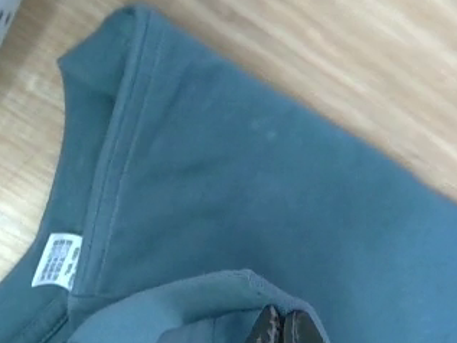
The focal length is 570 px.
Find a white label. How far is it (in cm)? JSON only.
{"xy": [56, 260], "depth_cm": 23.8}
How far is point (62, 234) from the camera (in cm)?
23.4
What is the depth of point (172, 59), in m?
0.214
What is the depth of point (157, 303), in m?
0.239
